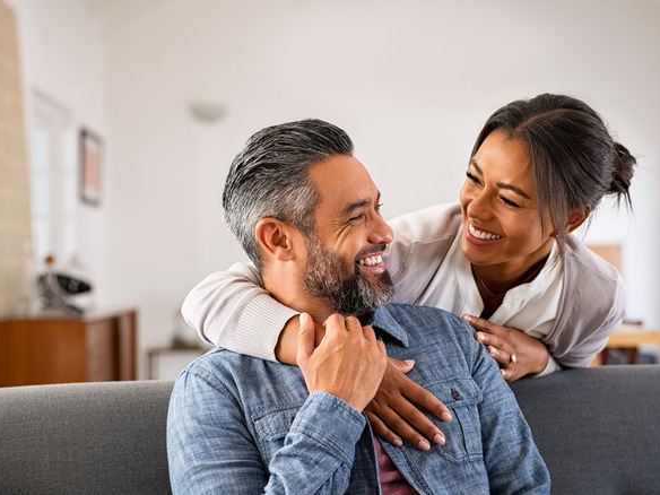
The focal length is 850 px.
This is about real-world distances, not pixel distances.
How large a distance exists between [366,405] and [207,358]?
0.31 metres

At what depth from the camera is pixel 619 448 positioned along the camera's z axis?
1758mm

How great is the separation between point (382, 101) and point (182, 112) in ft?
5.46

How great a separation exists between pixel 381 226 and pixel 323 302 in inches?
6.9

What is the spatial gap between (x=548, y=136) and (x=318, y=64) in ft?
18.6

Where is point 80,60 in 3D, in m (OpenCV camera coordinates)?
(-1.81, -1.36, 6.14)

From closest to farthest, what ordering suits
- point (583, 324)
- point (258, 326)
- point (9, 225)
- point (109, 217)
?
point (258, 326), point (583, 324), point (9, 225), point (109, 217)

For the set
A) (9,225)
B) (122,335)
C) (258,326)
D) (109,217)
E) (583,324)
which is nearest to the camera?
(258,326)

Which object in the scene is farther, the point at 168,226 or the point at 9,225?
the point at 168,226

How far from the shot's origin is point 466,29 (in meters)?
7.20

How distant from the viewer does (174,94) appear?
22.7ft

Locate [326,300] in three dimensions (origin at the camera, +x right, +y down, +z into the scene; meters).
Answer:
(-0.01, 0.09, 1.52)

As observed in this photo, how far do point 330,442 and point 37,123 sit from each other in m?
4.52

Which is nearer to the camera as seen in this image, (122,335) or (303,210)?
(303,210)

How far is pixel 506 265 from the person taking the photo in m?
1.80

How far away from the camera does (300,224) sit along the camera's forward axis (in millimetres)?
1506

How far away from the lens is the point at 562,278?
1.72 m

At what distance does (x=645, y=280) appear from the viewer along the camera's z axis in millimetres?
7194

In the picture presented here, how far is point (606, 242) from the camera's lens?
7.08 metres

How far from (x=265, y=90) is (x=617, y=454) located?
18.5 feet

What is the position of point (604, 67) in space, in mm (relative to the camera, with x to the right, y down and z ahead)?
(2335, -1536, 7213)

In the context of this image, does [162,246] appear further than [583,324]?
Yes

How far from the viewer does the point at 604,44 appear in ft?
23.7
